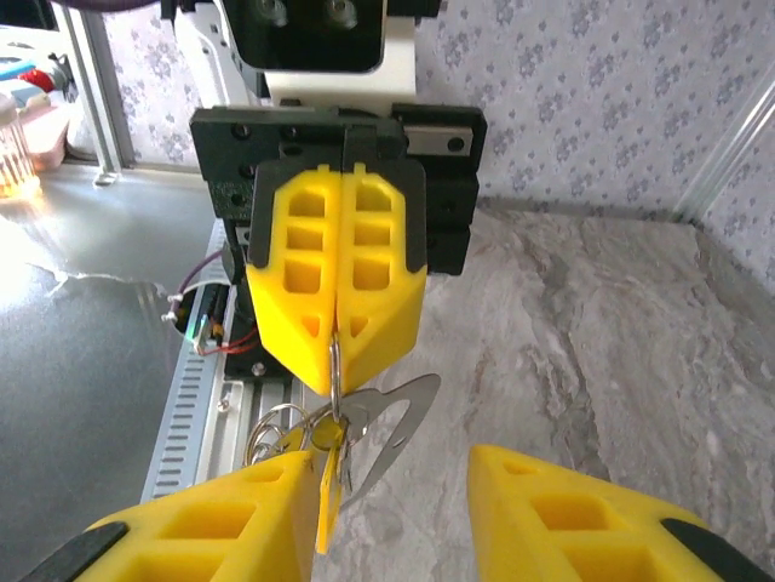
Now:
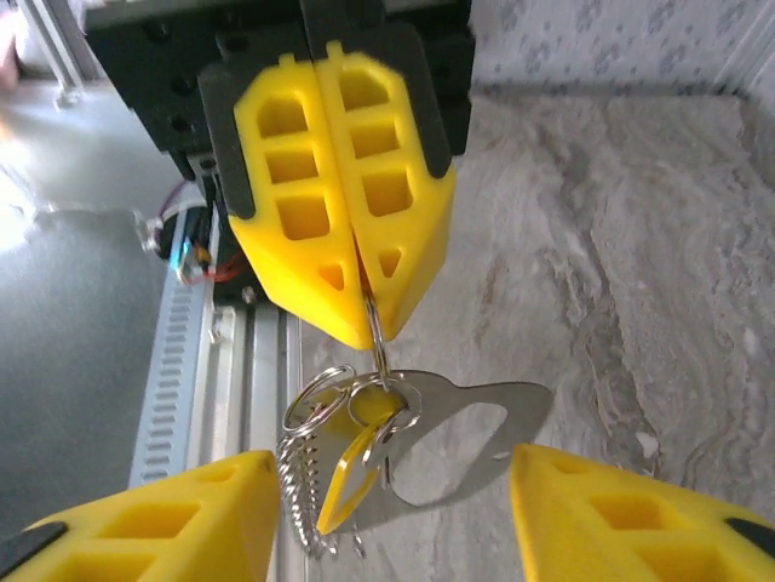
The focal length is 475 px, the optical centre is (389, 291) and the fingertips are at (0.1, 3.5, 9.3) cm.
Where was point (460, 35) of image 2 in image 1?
[469, 182]
